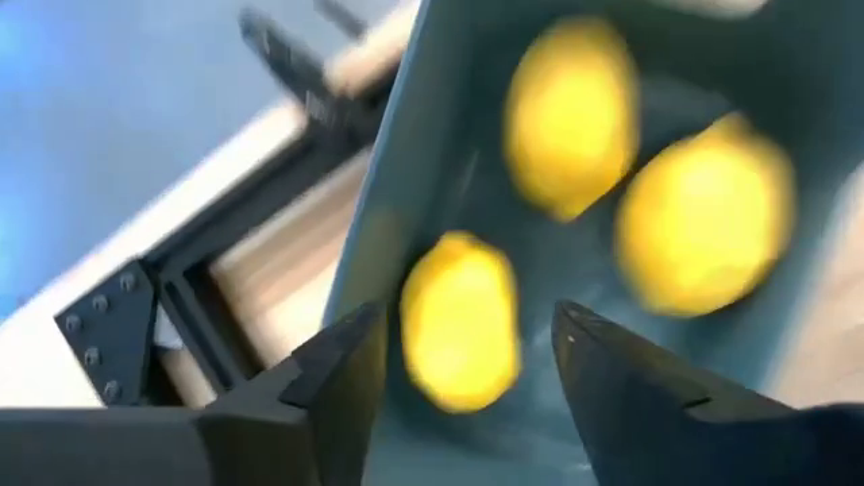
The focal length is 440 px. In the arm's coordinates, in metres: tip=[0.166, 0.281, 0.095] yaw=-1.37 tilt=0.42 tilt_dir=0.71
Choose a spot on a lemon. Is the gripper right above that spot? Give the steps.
Lemon: at (456, 305)
Where the gripper would land: (494, 299)
Offset right in the picture ~ -0.015 m
Offset up in the picture ~ -0.002 m
Picture right, in the arm's axes = (cos(yaw), sin(yaw)) = (cos(-1.37), sin(-1.37)) = (0.199, -0.980)
Picture up, in the arm's axes = (-sin(yaw), cos(yaw)) = (0.980, 0.199)
Move = offset right * picture right + offset up * picture up = -0.015 * (0.199, -0.980) + (-0.002) * (0.980, 0.199) = (-0.005, 0.014) m
New position = tip + move = (0.166, 0.281) + (-0.005, 0.014) = (0.161, 0.295) m
Length of the move = sqrt((-0.005)**2 + 0.014**2) = 0.015 m
Lined up (within 0.02 m)? 0.015 < 0.02, so yes
